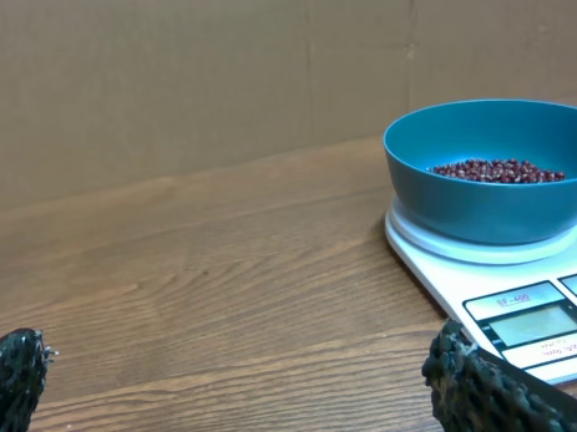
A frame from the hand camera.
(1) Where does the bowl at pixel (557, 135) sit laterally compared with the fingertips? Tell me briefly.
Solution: Just about 27.1 cm right.
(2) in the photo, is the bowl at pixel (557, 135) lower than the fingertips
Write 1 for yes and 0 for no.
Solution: 0.
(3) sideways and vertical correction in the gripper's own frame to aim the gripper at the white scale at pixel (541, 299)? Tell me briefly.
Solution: The gripper should go 20.6 cm right and 10.5 cm down.
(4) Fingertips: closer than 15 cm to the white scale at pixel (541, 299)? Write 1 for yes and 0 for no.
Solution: 0
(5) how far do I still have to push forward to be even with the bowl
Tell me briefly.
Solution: The bowl is 26.9 cm ahead.
